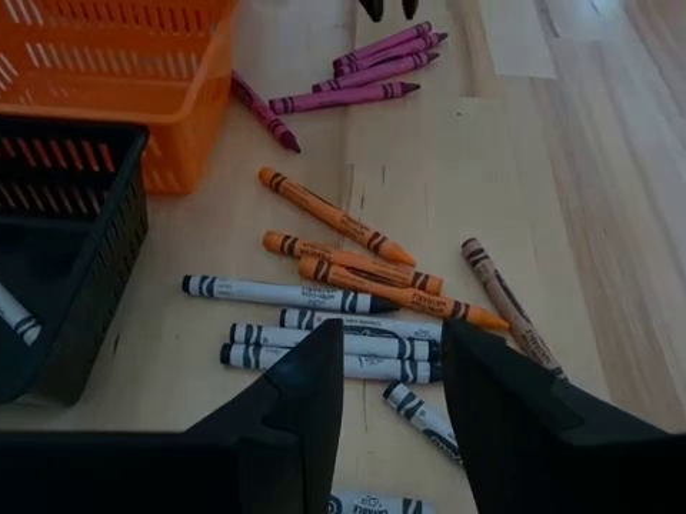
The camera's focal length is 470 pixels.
Question: Which one, the grey-white crayon at [406, 401] or the white crayon at [3, 301], is not the rightmost of the two?
Answer: The white crayon.

Question: Suppose the robot is aiming for the grey-white crayon at [406, 401] but is positioned above the white crayon at [3, 301] by mistake. To fix this, should it move right or left?
Answer: Right.

